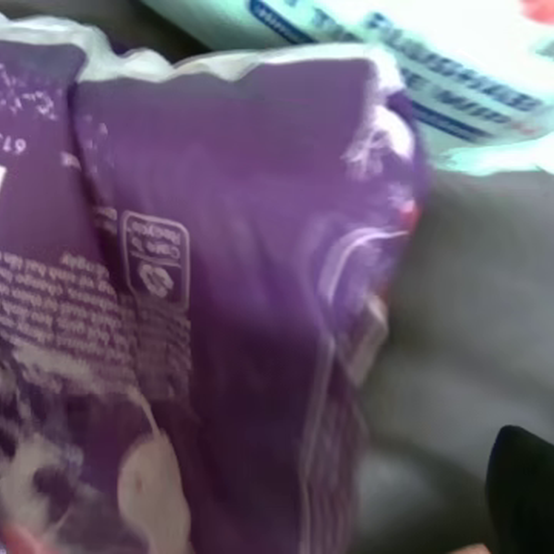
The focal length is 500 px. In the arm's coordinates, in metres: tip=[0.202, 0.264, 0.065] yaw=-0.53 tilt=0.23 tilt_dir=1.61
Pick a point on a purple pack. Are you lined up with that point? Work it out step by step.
Purple pack: pixel (66, 236)
Going straight down, the gripper lands at: (212, 456)
Offset right in the image ≈ -0.024 m
Offset up in the image ≈ 0.043 m
Image right, in the arm's axes = (cos(yaw), sin(yaw)) = (cos(-0.53), sin(-0.53)) = (0.863, -0.506)
Image up, in the arm's axes = (-sin(yaw), cos(yaw)) = (0.506, 0.863)
Move = offset right × image right + offset up × image up = -0.024 × (0.863, -0.506) + 0.043 × (0.506, 0.863) = (0.001, 0.049) m
Target = tip + move = (0.202, 0.264) + (0.001, 0.049) = (0.203, 0.313) m
Distance to move = √(0.001² + 0.049²) = 0.049 m
Lined up (within 0.02 m)? 0.049 ≥ 0.02, so no
